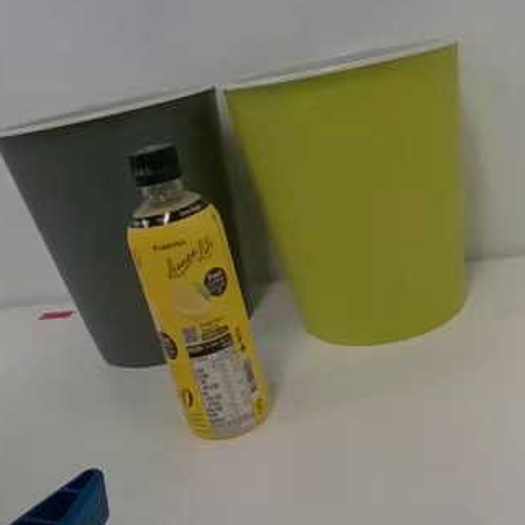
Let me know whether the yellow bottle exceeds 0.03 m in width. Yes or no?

yes

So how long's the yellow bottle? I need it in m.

0.206 m

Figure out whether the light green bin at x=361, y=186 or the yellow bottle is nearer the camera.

the yellow bottle

